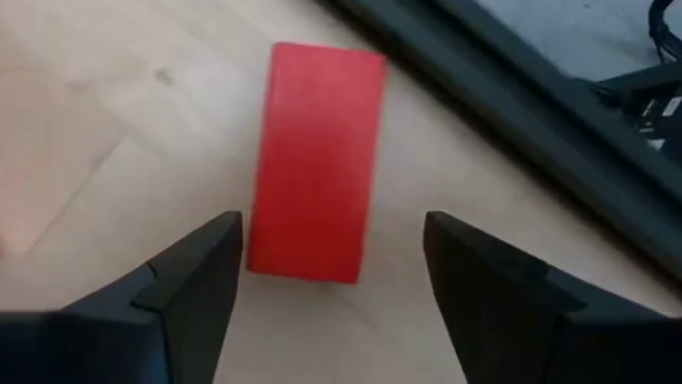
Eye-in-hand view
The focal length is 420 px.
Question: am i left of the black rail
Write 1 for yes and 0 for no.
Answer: 1

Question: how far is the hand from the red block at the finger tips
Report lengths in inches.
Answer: 0.8 inches

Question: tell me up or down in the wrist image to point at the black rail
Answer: up

